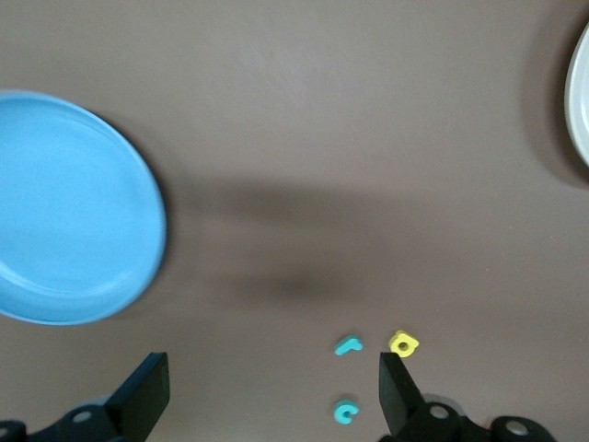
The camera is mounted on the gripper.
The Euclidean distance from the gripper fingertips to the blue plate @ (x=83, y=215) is 24.6 cm.
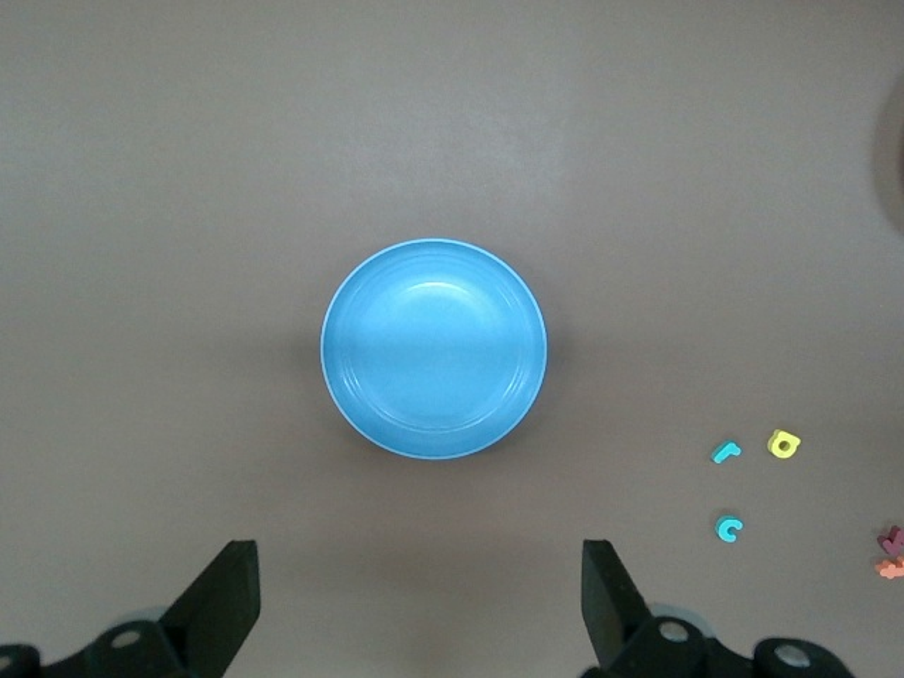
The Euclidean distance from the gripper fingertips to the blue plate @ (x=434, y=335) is 34.0 cm.
